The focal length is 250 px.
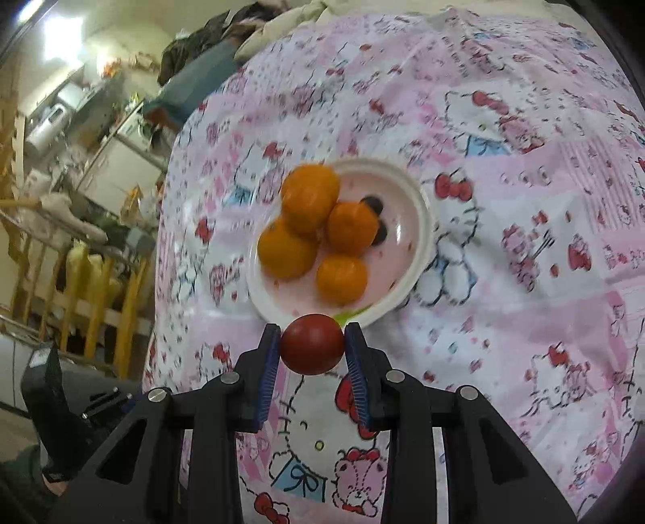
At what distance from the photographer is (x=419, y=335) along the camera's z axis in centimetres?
17.0

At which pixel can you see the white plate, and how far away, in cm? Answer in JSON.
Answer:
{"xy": [415, 210], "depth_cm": 20.2}

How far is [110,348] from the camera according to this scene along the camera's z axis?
4.310ft

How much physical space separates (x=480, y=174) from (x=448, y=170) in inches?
1.37

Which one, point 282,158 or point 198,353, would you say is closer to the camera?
point 198,353

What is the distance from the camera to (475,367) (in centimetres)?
13.8

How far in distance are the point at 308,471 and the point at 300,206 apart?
23.0 cm

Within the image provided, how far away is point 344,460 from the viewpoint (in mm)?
155

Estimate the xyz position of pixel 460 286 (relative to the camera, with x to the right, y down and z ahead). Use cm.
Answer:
(11.4, 1.4, 16.8)

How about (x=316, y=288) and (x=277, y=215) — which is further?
(x=277, y=215)

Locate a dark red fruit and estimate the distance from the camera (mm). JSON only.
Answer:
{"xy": [313, 344], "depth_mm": 115}

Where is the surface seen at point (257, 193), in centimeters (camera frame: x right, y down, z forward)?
(-7.6, -10.4, 32.9)

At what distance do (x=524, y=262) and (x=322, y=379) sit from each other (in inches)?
7.71

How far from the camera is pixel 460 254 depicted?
176 mm

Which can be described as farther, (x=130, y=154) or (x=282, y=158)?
(x=130, y=154)

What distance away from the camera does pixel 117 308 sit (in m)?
1.377

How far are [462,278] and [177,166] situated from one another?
523 millimetres

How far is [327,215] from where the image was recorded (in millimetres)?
208

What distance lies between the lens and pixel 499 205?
0.164 m
